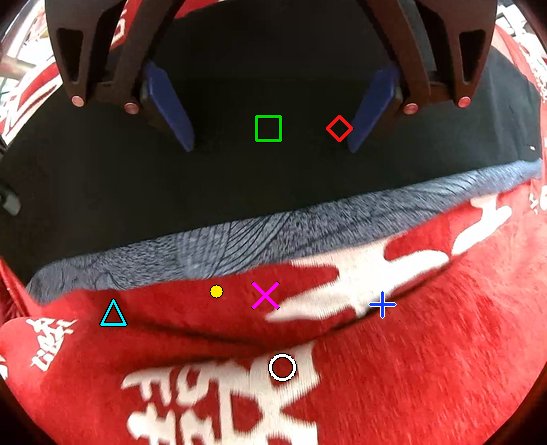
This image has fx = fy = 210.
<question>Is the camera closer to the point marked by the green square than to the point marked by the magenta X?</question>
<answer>Yes</answer>
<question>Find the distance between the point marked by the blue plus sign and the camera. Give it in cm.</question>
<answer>15.3 cm</answer>
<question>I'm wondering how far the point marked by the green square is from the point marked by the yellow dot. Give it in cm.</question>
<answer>12.8 cm</answer>
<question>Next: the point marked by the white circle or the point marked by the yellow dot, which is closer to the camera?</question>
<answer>The point marked by the white circle</answer>
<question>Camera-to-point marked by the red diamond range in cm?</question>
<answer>11.7 cm</answer>
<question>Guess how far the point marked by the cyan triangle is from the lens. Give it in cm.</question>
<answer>18.2 cm</answer>
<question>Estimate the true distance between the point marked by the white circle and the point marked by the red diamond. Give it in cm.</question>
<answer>16.5 cm</answer>
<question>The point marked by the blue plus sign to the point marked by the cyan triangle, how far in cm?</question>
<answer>29.3 cm</answer>
